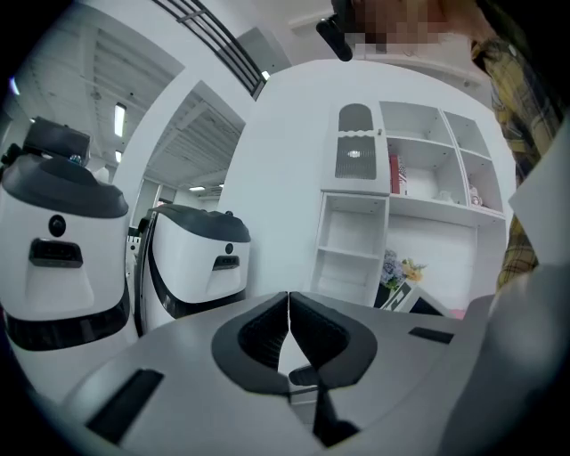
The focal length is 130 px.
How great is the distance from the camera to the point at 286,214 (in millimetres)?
938

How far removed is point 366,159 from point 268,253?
32.07 inches

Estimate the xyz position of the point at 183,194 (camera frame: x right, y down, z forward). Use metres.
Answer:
(-4.418, -1.445, 4.984)

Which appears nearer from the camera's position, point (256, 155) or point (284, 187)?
point (284, 187)

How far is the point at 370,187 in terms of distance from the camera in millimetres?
483

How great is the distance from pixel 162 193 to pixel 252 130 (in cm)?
558.3

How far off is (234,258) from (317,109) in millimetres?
1376

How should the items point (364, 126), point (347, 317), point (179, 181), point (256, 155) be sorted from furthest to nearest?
point (179, 181) → point (256, 155) → point (364, 126) → point (347, 317)

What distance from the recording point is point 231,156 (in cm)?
265.6

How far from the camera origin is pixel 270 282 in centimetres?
89.7

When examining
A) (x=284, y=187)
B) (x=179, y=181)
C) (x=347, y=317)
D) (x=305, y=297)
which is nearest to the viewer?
(x=347, y=317)

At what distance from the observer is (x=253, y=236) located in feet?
3.419

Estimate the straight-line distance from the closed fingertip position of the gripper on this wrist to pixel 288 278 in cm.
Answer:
78.5

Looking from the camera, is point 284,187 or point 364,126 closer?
point 364,126

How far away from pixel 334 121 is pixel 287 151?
49.7 cm

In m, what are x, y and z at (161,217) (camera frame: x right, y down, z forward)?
(-0.556, -0.044, 0.480)

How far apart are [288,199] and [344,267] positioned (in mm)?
581

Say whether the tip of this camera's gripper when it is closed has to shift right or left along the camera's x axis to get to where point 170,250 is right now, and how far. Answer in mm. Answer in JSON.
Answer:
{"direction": "left", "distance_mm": 473}

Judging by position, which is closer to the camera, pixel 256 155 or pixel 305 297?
pixel 305 297

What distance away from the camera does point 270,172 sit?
1.079 meters

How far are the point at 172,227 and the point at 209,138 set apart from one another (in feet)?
8.264

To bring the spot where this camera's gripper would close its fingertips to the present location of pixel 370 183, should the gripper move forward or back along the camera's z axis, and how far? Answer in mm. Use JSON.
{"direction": "forward", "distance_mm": 374}

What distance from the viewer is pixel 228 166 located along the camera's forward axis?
3.096 m

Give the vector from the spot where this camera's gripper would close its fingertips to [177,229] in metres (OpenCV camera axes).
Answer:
(-0.440, -0.046, 0.347)

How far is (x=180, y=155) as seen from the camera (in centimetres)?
260.7

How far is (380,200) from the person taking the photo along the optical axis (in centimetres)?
48.8

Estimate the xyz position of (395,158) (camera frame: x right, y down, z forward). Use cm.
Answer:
(54.9, -34.1, 51.2)
